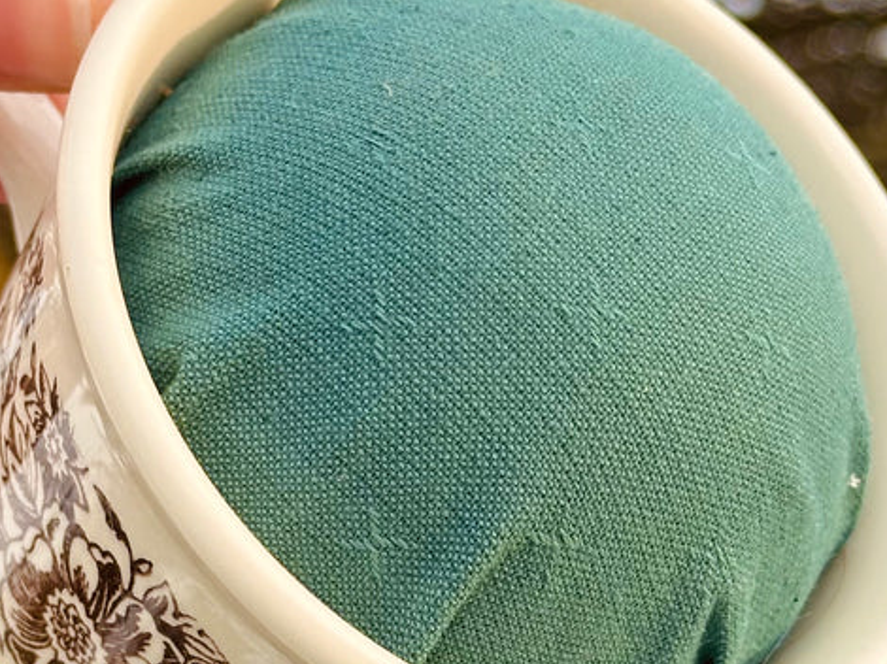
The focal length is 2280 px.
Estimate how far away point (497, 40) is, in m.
0.185
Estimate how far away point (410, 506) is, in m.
0.171
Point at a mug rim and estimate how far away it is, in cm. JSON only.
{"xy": [310, 617], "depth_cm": 16.3}
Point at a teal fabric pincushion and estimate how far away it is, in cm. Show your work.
Pixel: (501, 340)
Opposite edges: (216, 49), (786, 627)
Apparent size = √((786 - 216)² + (627 - 49)²) = 812 px
Actual size ≈ 6.3 cm
Depth = focal length · actual size / apparent size = 2280 · 6.3 / 812 = 17.7 cm
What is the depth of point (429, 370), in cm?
17.1
